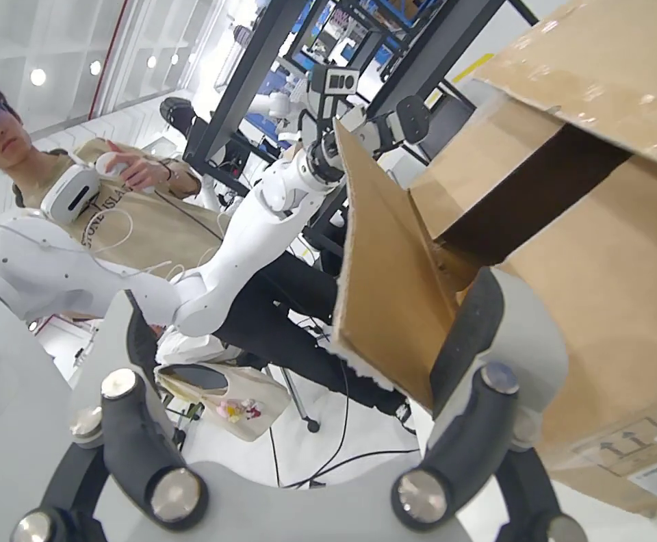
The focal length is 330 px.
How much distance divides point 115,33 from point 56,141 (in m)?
1.73

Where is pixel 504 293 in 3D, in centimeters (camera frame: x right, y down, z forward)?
(4.5, 0.6, 8.6)

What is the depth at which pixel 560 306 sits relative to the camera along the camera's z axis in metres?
0.17

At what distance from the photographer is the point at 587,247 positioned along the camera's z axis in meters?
0.17

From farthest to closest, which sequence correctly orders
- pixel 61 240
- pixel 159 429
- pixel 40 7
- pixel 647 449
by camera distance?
pixel 40 7, pixel 61 240, pixel 647 449, pixel 159 429

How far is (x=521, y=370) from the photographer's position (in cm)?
7.9

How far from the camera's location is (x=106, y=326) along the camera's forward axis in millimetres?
94

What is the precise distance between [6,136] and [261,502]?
3.315 feet

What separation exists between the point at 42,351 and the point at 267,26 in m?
0.65

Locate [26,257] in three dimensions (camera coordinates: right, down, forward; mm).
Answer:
(-390, -15, 398)

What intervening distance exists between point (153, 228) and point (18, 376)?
0.60 meters

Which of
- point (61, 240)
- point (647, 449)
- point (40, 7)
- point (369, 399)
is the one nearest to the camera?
point (647, 449)

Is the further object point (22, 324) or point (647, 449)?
point (22, 324)

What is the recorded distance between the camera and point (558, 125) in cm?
23.0

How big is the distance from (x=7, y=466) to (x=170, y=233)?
64.9 centimetres

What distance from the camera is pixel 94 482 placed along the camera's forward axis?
0.232 ft

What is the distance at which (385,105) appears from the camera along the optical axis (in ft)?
2.88

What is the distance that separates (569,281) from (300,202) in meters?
0.42

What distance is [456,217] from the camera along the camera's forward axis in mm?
276

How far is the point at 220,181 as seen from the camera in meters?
0.77

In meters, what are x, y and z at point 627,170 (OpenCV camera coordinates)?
(0.159, -0.053, 0.170)

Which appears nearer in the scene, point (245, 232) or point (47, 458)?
point (47, 458)

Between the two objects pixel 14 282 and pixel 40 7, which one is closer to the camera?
pixel 14 282
